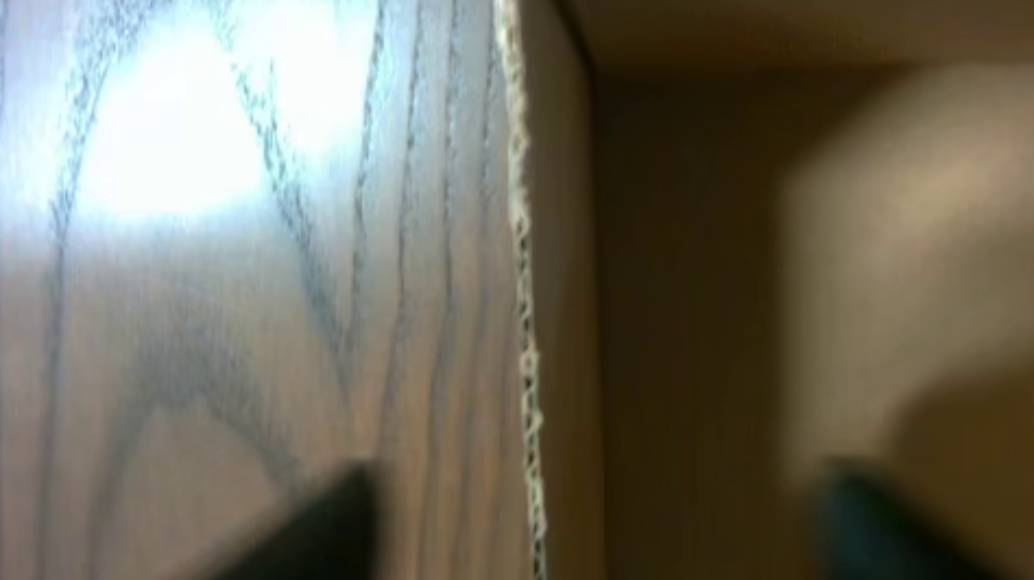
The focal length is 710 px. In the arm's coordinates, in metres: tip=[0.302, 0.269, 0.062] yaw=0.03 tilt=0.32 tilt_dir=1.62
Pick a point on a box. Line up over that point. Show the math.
Box: pixel (906, 92)
Spot straight below the gripper: (601, 367)
Error right in the image ≈ 0.068 m
Error up in the image ≈ 0.064 m
Image right, in the arm's axes = (cos(yaw), sin(yaw)) = (cos(0.03), sin(0.03)) = (1.000, 0.030)
Image up, in the arm's axes = (-sin(yaw), cos(yaw)) = (-0.030, 1.000)
Move = error right × image right + error up × image up = 0.068 × (1.000, 0.030) + 0.064 × (-0.030, 1.000) = (0.066, 0.066) m
Target = tip + move = (0.302, 0.269) + (0.066, 0.066) = (0.368, 0.335) m
Distance to move = √(0.066² + 0.066²) = 0.093 m
Lined up already (within 0.02 m)? 0.093 ≥ 0.02, so no
